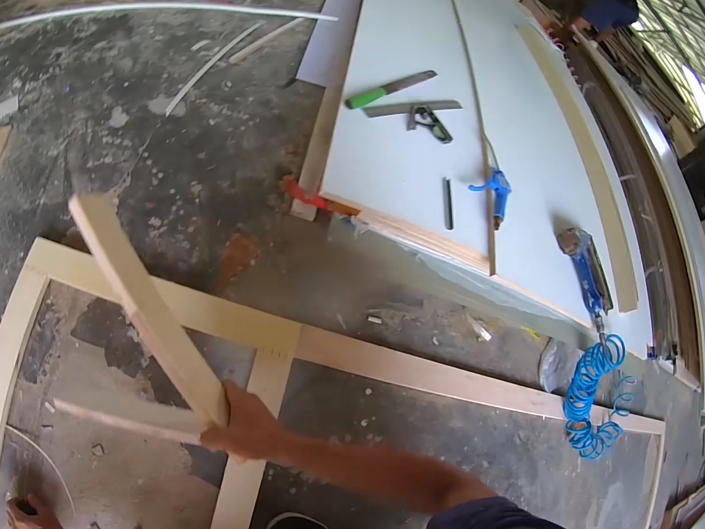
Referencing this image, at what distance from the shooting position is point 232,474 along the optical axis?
46.1cm

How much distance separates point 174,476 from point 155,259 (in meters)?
0.383

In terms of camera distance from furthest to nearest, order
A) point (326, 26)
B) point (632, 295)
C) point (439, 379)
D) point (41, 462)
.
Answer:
point (326, 26) → point (632, 295) → point (439, 379) → point (41, 462)

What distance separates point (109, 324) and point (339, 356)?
0.412 meters

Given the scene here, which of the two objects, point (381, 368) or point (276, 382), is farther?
point (381, 368)

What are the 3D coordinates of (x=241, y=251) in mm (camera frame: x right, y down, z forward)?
(-203, -26, 635)

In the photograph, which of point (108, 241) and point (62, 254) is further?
point (62, 254)

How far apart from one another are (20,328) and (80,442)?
221 millimetres

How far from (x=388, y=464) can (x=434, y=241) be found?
15.24 inches

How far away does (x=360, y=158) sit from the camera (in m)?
0.607

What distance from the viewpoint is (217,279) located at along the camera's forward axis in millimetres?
599

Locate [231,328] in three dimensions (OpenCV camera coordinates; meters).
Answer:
(-0.200, 0.105, 0.562)

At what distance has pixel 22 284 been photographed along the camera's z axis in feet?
1.355

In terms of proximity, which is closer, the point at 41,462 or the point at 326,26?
the point at 41,462

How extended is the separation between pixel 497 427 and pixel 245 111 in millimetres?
928

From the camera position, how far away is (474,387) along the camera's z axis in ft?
2.353

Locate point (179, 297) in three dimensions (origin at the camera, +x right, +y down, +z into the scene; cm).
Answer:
(-29.4, 5.3, 55.7)

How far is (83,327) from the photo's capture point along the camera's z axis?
1.546 ft

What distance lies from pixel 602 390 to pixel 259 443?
115.2 centimetres

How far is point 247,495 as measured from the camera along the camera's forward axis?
45.3cm

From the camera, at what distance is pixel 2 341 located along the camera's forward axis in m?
0.364

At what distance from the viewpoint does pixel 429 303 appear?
74.7cm

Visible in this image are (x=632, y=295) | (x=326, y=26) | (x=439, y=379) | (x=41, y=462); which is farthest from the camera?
(x=326, y=26)
